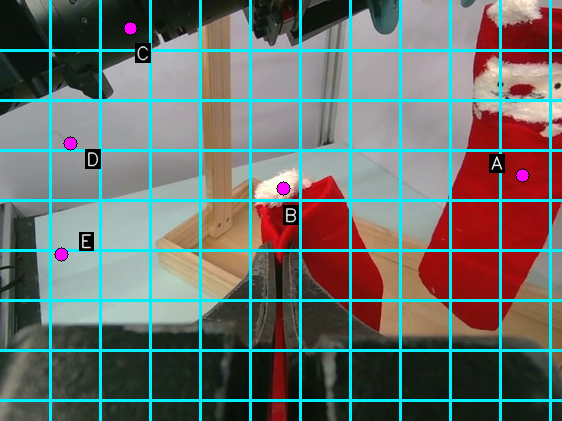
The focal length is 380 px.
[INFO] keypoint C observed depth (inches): 8
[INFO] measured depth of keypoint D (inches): 29
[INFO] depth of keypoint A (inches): 9
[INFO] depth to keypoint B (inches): 7
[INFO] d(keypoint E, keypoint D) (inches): 9
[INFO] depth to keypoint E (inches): 24
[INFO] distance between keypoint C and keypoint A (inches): 10
